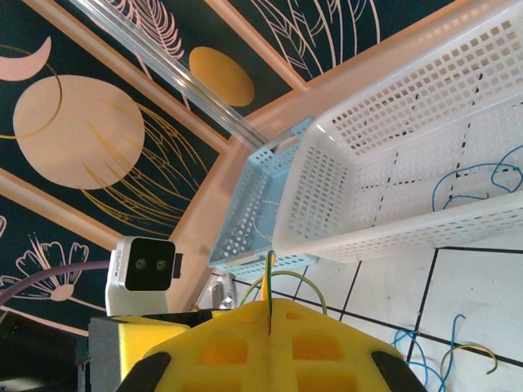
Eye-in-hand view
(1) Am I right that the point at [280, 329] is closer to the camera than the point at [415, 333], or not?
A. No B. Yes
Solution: B
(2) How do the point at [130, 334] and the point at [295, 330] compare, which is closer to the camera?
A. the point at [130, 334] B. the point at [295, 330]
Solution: B
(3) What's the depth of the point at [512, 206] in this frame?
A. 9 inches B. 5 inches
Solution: A
